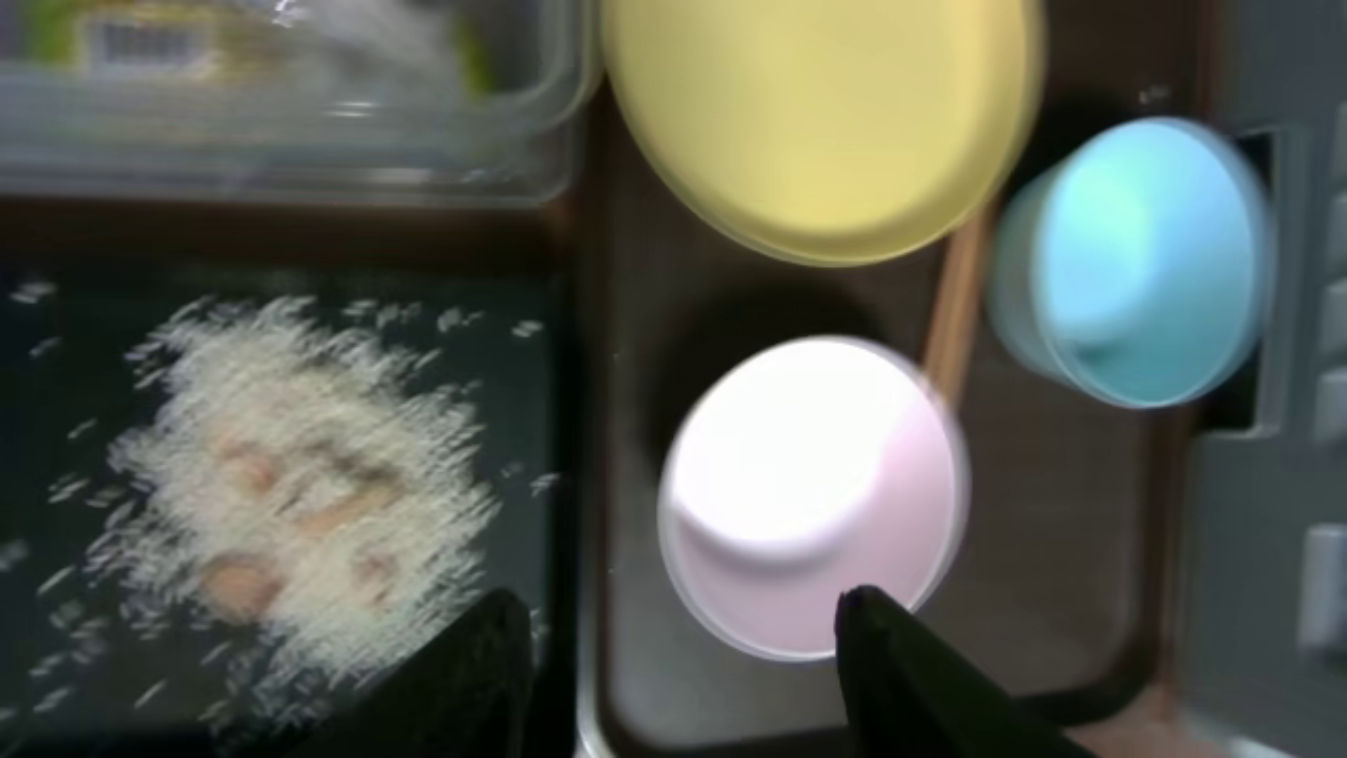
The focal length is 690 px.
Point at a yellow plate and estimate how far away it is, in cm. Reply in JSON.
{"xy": [830, 114], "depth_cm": 29.3}
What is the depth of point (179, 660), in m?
0.24
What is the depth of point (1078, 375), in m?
0.28
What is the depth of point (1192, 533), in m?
0.36
